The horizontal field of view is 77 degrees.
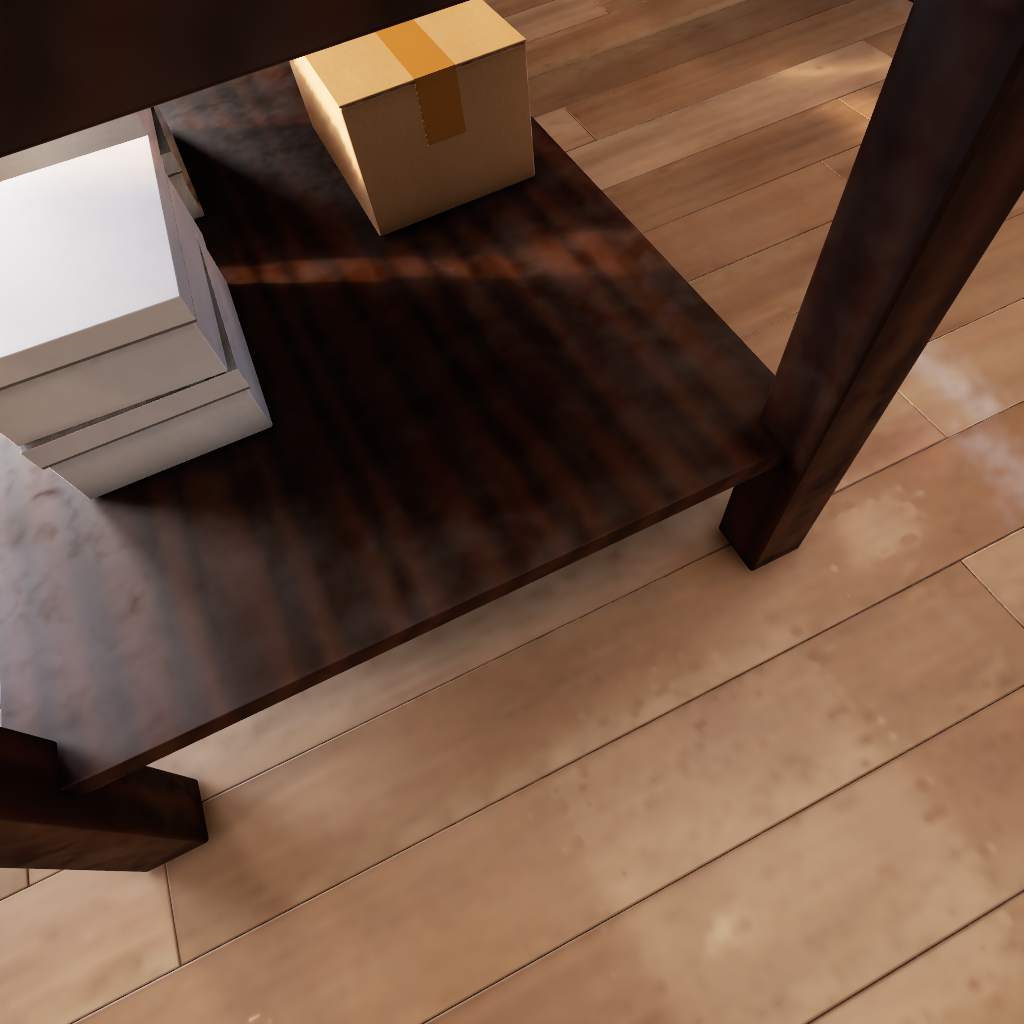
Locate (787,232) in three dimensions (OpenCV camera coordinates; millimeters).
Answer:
(456, -462, 1069)

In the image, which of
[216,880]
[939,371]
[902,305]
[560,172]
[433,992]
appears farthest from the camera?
[939,371]

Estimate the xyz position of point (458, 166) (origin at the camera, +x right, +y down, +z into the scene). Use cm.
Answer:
(-6.5, -41.8, 78.2)

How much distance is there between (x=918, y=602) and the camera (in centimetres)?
74.1

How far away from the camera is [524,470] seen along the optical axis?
0.61 metres

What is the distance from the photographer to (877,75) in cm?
126.5

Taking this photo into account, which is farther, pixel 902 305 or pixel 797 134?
pixel 797 134

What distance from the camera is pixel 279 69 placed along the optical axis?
1052mm

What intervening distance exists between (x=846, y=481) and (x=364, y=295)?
643 mm

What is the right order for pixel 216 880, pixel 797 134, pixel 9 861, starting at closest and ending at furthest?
pixel 9 861, pixel 216 880, pixel 797 134

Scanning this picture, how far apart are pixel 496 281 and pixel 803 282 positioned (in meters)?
0.55

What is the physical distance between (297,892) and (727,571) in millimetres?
587

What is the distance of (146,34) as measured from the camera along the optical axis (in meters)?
0.16

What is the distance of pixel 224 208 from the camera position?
87.5 cm

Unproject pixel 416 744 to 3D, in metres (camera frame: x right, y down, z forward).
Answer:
(-0.106, 0.258, 0.718)

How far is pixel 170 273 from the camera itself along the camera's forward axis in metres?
0.53

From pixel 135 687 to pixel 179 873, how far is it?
0.27 m

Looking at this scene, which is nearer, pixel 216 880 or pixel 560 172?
pixel 216 880

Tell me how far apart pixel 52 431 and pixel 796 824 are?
0.79m

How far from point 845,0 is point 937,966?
177.9cm

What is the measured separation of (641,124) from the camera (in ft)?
4.14

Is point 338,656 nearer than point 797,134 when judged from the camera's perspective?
Yes

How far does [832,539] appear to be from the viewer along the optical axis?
79.0 cm
